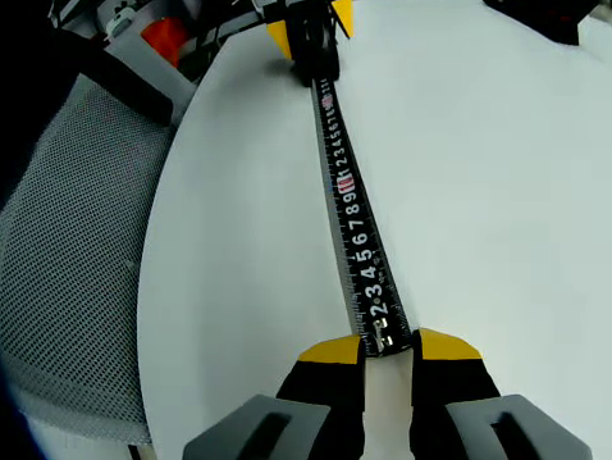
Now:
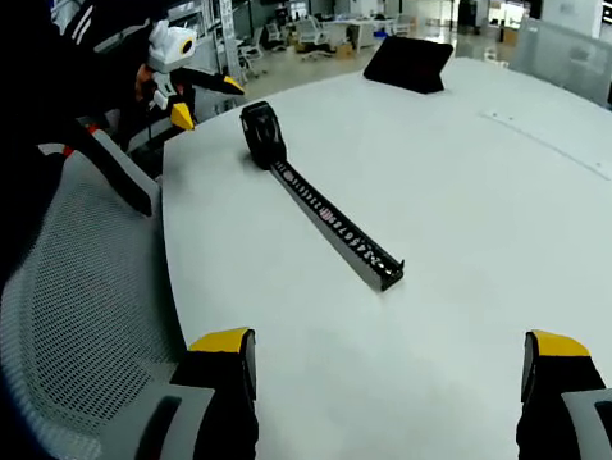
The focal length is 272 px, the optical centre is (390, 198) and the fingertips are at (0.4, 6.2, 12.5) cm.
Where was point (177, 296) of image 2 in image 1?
[148, 235]
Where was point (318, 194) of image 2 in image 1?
[348, 145]
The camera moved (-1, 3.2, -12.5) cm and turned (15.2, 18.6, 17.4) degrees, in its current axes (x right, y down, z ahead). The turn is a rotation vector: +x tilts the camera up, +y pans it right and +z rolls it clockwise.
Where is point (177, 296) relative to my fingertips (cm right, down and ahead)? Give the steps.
In image 1: (148, 235)
Lens distortion: too large to triangulate
Depth by eye ≈ 19.3 cm
Right of the camera ≈ -20.9 cm
Down from the camera ≈ 9.6 cm
From the fingertips = (right, down, depth) - fingertips = (-20.9, 9.6, 19.3) - (0.4, 6.2, 12.5) = (-21.3, 3.4, 6.8) cm
Between the fingers? no
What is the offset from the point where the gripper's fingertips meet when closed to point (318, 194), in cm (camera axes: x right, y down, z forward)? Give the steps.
In image 1: (348, 145)
Lens distortion: small
Without the rotation = (348, 145) rotated by (-15.2, -18.6, -17.4) degrees = (246, 247)
Shift in x = 246 - 318 = -72 px
Pixels from centre = 246 - 390 = -144 px
Depth = (focal length * move right - pixels from centre * move ahead) / shift = (272 * (-1) - (-144) * (-12.5)) / (-72) = (-272 - 1800) / (-72) = -2072 / (-72) = 28.8 cm
Right of the camera ≈ -7.8 cm
Down from the camera ≈ -0.5 cm
From the fingertips = (right, down, depth) - fingertips = (-7.8, -0.5, 28.8) - (0.4, 6.2, 12.5) = (-8.2, -6.7, 16.3) cm
Between the fingers? no
